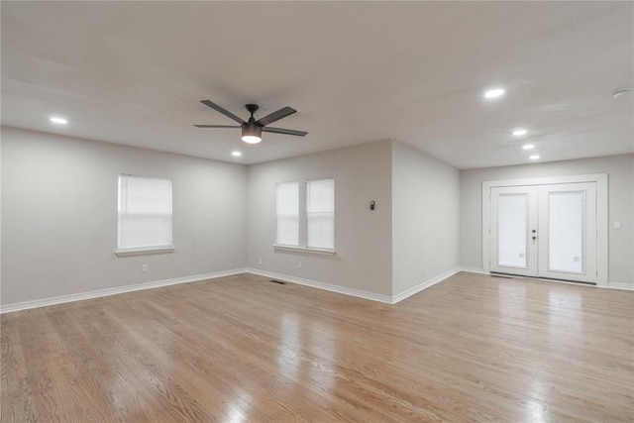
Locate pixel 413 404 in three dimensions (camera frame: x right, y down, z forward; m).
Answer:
(0.73, 1.45, 2.18)

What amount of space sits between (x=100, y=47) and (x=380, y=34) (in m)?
2.06

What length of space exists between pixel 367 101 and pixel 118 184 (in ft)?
15.2

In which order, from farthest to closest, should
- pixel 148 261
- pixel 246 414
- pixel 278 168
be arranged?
pixel 278 168 → pixel 148 261 → pixel 246 414

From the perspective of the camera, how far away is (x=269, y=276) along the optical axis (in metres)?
6.59

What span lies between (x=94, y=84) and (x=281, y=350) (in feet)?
10.6

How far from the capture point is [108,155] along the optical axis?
507 cm

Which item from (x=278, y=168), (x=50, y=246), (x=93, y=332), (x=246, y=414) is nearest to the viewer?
(x=246, y=414)

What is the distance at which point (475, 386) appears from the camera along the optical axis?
2.39 metres

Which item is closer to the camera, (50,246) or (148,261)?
(50,246)

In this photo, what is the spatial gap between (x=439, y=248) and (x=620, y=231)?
337 cm

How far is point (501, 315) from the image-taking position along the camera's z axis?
411 centimetres

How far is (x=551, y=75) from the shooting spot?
254 cm

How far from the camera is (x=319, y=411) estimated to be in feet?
6.88

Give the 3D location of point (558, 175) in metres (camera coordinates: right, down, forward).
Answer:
(5.26, -0.78, 6.32)

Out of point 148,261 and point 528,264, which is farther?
point 528,264

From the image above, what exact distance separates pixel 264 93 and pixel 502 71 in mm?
2182

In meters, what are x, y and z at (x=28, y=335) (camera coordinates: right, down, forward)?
(-3.33, 1.43, 3.34)

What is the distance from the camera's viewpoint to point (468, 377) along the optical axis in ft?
8.29

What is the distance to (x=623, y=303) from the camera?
4.68 meters

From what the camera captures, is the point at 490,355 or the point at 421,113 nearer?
the point at 490,355

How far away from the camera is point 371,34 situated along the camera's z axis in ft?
6.51

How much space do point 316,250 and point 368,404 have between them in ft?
11.9
